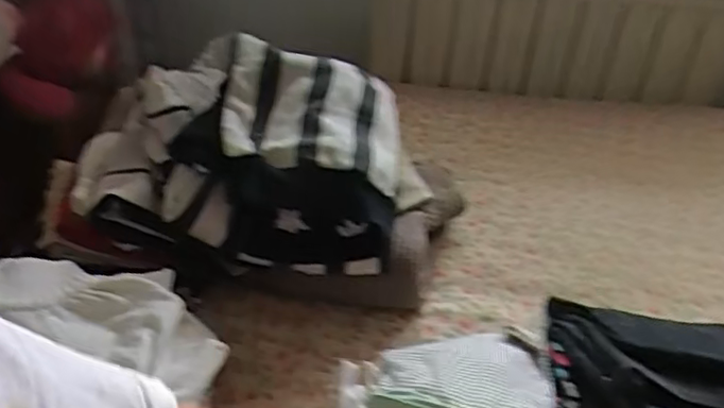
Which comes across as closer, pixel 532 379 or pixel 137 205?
pixel 532 379

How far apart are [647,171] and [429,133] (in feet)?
1.179

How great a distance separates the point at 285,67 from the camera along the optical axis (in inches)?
29.21

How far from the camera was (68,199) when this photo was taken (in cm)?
71.3

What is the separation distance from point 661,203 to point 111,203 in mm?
795

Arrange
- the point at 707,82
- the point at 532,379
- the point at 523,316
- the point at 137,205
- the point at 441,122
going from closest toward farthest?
the point at 532,379
the point at 137,205
the point at 523,316
the point at 441,122
the point at 707,82

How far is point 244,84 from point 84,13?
45.0cm

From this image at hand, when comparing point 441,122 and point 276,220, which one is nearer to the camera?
point 276,220

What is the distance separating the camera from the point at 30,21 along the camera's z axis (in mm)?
1027

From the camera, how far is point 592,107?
1221 mm

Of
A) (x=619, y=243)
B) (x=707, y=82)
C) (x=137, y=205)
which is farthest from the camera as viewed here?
(x=707, y=82)

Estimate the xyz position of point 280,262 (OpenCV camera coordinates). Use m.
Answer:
(-0.092, 0.066, 0.739)

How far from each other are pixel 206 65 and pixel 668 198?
720mm

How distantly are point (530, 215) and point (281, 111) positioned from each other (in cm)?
44.4

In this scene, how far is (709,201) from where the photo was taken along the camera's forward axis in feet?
3.306

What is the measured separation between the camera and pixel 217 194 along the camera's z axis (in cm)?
69.1

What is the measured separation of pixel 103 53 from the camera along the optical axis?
105.2 centimetres

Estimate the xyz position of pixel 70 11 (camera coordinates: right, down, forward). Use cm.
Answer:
(-45.4, -30.0, 102.2)

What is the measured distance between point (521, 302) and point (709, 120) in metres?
0.600

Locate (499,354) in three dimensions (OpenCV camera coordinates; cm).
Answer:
(14.1, 15.4, 67.2)

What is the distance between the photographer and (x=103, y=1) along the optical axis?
1022 millimetres

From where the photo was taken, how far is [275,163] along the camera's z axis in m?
0.693

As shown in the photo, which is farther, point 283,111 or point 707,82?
point 707,82
